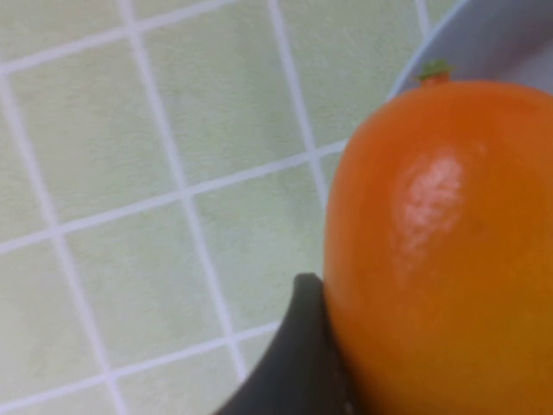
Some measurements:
How far is it from pixel (458, 44) over to pixel (152, 94)? (Unit: inches)
Answer: Roughly 3.7 inches
For the log: distance between pixel (78, 47) and pixel (74, 346)? (Unit: inches)
Answer: Roughly 3.9 inches
What depth does the camera see pixel (152, 94) at? (Unit: inches)
Answer: Roughly 6.6 inches
Q: distance between pixel (104, 109) and pixel (276, 284)? (Unit: inches)
Answer: Roughly 3.1 inches
For this image, determine the depth of pixel (104, 109). (Unit: inches)
Answer: Roughly 6.6 inches
